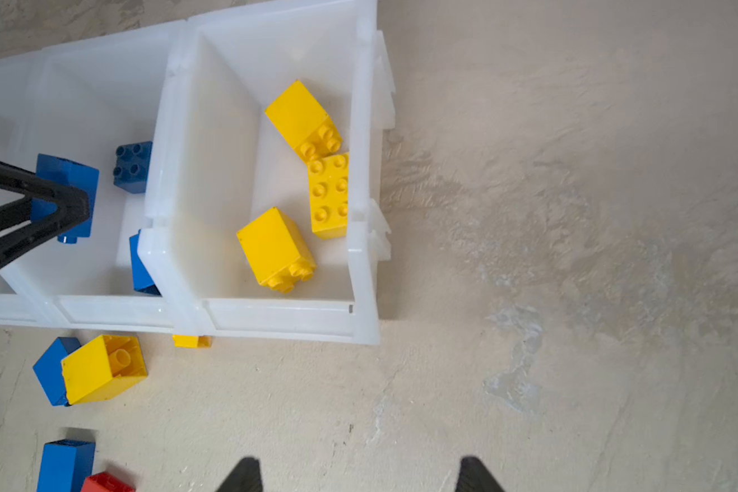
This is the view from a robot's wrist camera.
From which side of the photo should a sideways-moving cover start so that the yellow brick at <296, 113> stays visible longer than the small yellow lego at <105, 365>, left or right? Left.
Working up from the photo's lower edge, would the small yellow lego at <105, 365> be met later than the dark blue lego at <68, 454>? Yes.
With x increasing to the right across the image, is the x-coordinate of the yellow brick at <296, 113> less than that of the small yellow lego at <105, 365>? No.
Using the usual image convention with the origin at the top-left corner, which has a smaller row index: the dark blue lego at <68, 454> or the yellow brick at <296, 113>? The yellow brick.
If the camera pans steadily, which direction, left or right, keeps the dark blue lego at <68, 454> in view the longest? Left.
